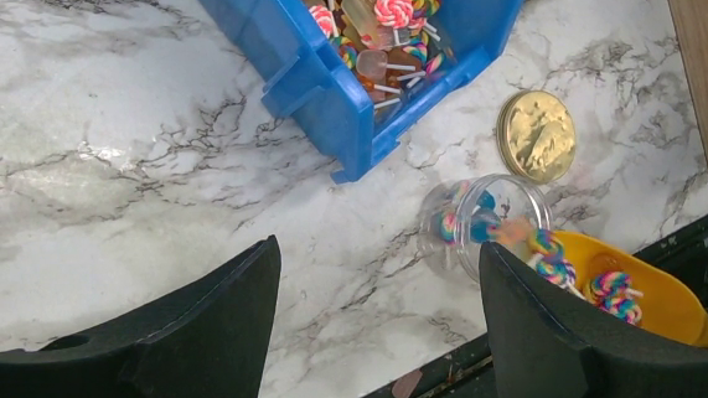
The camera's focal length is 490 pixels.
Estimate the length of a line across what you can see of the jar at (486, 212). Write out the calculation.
Actual span ≈ 10.0 cm
Edges: (424, 257), (530, 181)
Span in pixels = √((530 − 424)² + (257 − 181)²) = 130 px
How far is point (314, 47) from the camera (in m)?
0.228
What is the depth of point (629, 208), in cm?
50.0
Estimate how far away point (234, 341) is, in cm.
10.7
